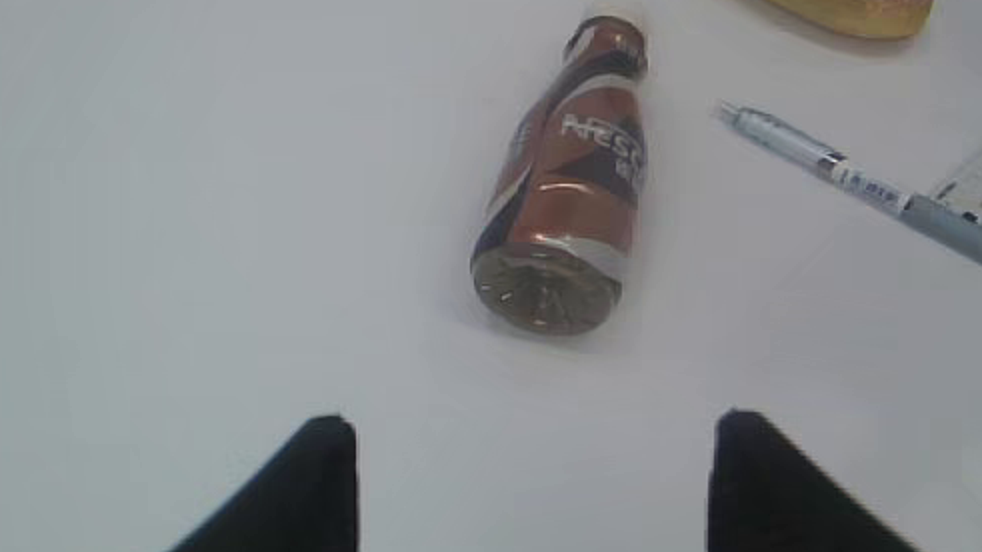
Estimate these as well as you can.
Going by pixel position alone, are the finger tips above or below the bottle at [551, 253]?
In the picture, the finger tips are below the bottle at [551, 253].
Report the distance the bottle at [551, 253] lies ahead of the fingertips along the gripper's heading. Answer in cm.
Roughly 22.3 cm ahead of the tips.
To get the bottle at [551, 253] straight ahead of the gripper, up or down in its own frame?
Move the gripper down.
